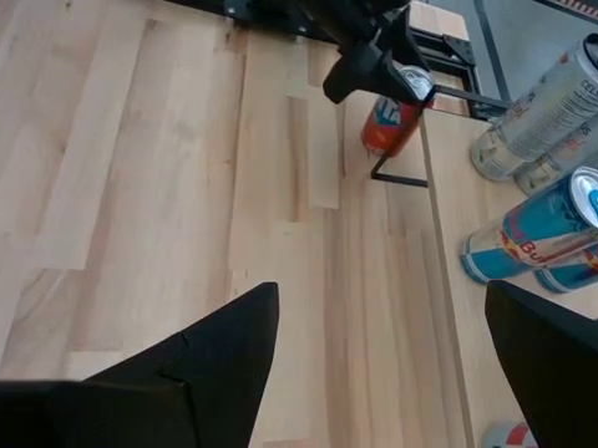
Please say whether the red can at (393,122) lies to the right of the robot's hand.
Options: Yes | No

Yes

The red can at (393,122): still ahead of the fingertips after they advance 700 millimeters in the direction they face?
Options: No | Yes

No

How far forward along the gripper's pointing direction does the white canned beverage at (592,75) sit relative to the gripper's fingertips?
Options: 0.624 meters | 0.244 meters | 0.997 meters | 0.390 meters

0.244 meters

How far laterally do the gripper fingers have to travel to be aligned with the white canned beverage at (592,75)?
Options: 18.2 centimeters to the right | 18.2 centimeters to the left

18.2 centimeters to the right

